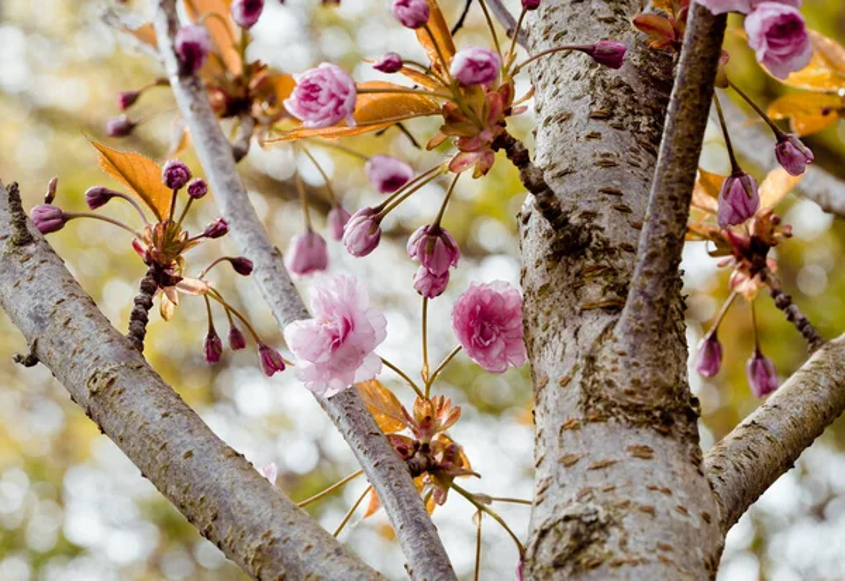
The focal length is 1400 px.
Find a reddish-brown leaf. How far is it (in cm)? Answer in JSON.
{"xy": [372, 113], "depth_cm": 50.9}
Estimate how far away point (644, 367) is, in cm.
43.9
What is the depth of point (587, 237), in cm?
47.3
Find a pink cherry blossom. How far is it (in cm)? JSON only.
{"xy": [337, 337], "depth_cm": 52.6}
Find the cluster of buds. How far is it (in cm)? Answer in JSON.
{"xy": [172, 253], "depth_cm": 56.4}
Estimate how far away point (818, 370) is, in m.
0.556
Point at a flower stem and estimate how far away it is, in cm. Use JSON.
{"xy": [406, 92], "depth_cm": 49.7}
